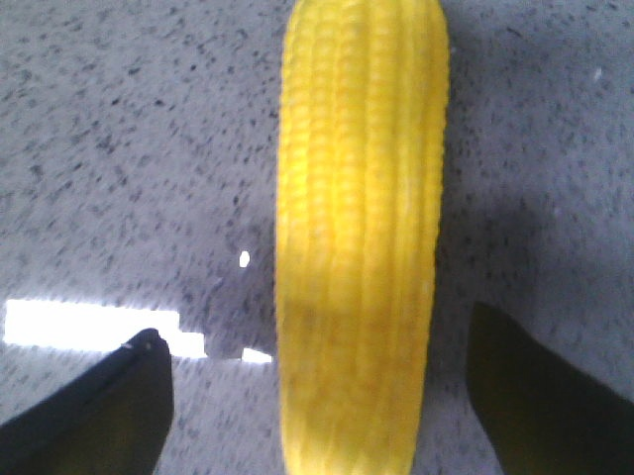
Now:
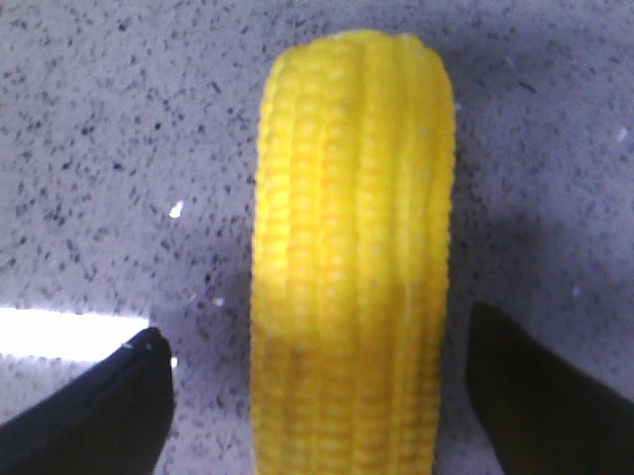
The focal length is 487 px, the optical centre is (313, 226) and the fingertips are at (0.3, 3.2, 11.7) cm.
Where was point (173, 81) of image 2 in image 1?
[207, 29]
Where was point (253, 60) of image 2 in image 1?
[276, 10]
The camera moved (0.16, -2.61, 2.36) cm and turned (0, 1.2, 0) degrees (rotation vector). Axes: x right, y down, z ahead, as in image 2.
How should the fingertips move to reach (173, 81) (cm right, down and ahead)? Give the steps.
Same point in image 1: (207, 29)
Lens distortion: small
Without the rotation = (207, 29) rotated by (0, -1.2, 0) degrees = (196, 28)
Shift in y = 28 − 81 = -53 px
Pixels from centre = 28 − 226 = -198 px
Depth = (focal length × move down − pixels from centre × move ahead) / shift = (487 × (-2.61) − (-198) × 2.36) / (-53) = (-1271.07 − (-467.28)) / (-53) = -803.79 / (-53) = 15.2 cm
Right of the camera = (x − centre x) × depth / focal length = (173 − 313) × 15.2 / 487 = -4.4 cm
Down from the camera = (y − centre y) × depth / focal length = (81 − 226) × 15.2 / 487 = -4.5 cm
From the fingertips = (right, down, depth) − fingertips = (-4.4, -4.5, 15.2) − (0.3, 3.2, 11.7) = (-4.7, -7.7, 3.5) cm
Between the fingers? no
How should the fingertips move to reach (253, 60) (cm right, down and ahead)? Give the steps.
Same point in image 1: (276, 10)
Lens distortion: small
Without the rotation = (276, 10) rotated by (0, -1.2, 0) degrees = (266, 10)
Shift in y = 10 − 60 = -50 px
Pixels from centre = 10 − 226 = -216 px
Depth = (focal length × move down − pixels from centre × move ahead) / shift = (487 × (-2.61) − (-216) × 2.36) / (-50) = (-1271.07 − (-509.76)) / (-50) = -761.31 / (-50) = 15.2 cm
Right of the camera = (x − centre x) × depth / focal length = (253 − 313) × 15.2 / 487 = -1.9 cm
Down from the camera = (y − centre y) × depth / focal length = (60 − 226) × 15.2 / 487 = -5.2 cm
From the fingertips = (right, down, depth) − fingertips = (-1.9, -5.2, 15.2) − (0.3, 3.2, 11.7) = (-2.2, -8.4, 3.5) cm
Between the fingers? no
